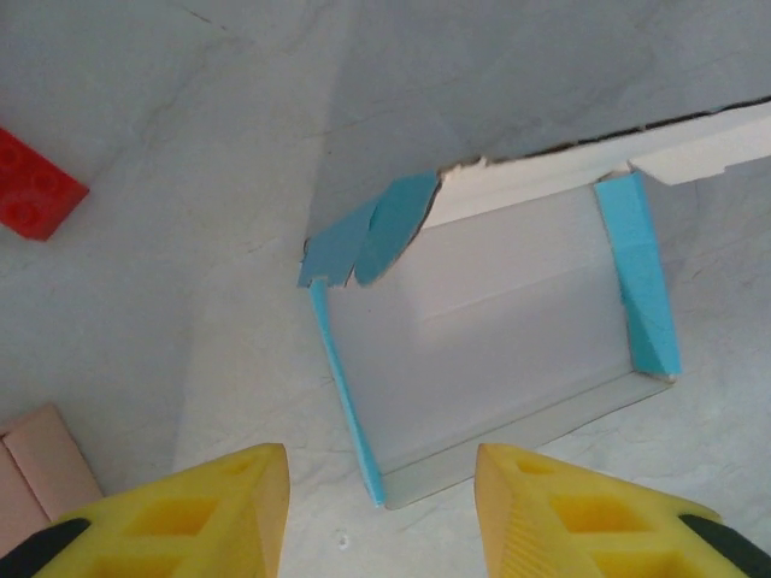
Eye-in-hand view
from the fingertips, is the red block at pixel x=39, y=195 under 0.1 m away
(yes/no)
No

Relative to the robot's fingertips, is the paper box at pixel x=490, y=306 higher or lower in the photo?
The paper box at pixel x=490, y=306 is higher in the photo.

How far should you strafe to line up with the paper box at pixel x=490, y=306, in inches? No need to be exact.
3 in to the right to line up with the paper box at pixel x=490, y=306.

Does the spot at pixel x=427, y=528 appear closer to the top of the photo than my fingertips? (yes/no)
No.

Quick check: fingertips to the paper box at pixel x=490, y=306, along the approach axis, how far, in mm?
Still 181 mm.

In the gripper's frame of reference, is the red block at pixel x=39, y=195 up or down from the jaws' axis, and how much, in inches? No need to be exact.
The gripper's vertical error to the red block at pixel x=39, y=195, expressed in its own frame, is 1 in up.

